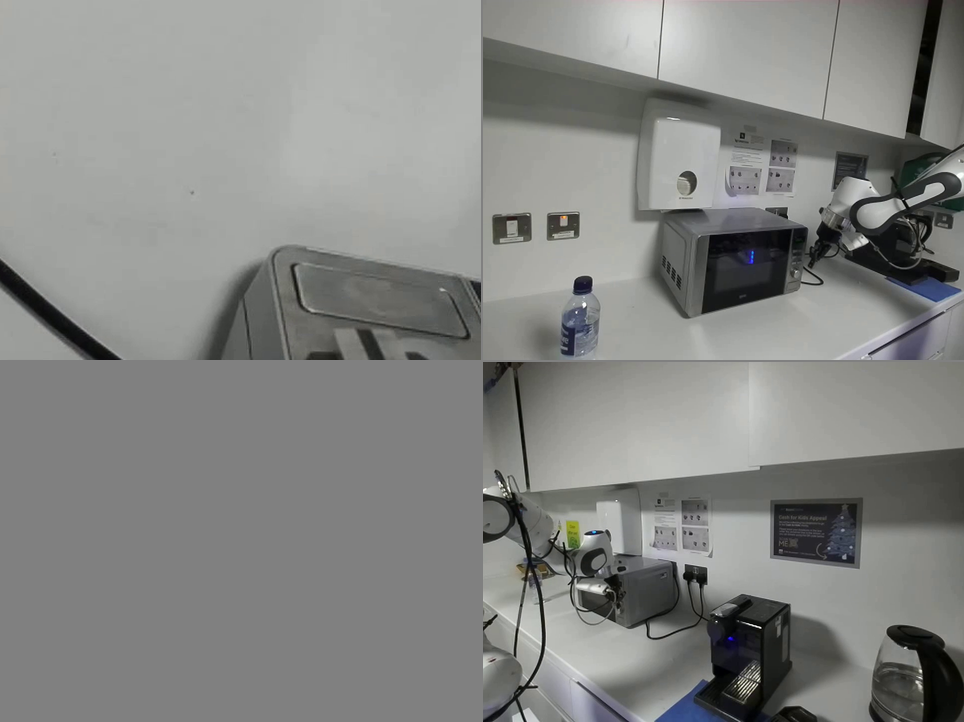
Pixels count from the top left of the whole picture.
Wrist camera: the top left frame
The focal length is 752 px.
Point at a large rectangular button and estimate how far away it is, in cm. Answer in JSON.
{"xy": [382, 298], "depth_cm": 25.8}
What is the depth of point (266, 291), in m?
0.255
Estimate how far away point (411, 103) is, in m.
0.256
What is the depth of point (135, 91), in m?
0.249
